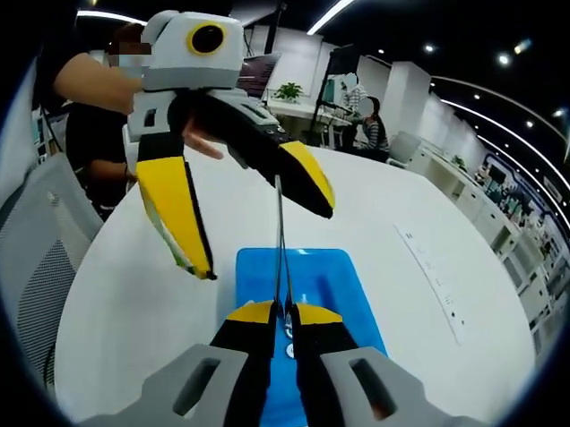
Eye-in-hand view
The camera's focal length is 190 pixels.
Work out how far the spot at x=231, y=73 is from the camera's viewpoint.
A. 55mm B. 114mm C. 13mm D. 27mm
B
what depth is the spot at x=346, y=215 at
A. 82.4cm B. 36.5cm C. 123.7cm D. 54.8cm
B
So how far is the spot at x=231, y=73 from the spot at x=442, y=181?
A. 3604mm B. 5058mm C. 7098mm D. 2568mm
A
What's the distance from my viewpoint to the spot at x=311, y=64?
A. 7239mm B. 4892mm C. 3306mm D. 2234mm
C
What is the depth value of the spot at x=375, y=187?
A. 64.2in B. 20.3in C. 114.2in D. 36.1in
B
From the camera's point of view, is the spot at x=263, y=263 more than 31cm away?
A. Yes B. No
B
